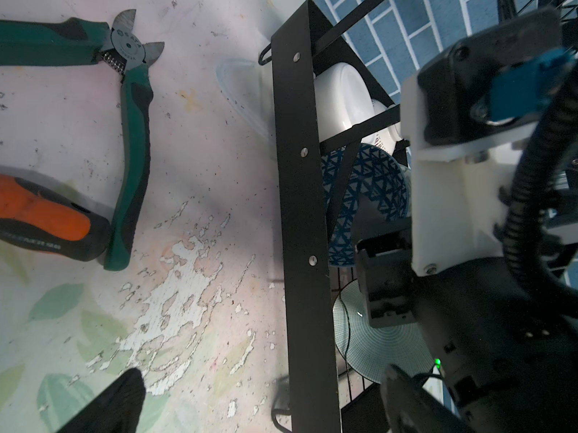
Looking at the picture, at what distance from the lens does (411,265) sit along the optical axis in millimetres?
138

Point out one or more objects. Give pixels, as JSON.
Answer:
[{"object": "translucent tape ring", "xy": [241, 97]}]

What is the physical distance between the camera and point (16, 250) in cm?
11.4

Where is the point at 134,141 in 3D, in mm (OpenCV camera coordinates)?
(-105, -47, 157)

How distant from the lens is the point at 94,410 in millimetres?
61

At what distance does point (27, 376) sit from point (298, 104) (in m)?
0.27

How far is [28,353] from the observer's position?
0.359 ft

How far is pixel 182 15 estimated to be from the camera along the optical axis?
230mm

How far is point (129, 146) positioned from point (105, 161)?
0.02 meters

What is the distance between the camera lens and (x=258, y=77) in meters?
0.30

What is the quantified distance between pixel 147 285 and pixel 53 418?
8.1 cm

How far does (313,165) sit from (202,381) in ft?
0.64

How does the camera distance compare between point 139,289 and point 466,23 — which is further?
point 466,23

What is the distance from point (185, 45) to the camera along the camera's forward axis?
0.741 feet

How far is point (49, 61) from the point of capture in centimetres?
13.9

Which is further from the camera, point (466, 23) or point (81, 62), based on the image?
point (466, 23)

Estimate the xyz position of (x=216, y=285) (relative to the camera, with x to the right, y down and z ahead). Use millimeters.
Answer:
(-65, 57, 203)

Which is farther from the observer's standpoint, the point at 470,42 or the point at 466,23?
the point at 466,23
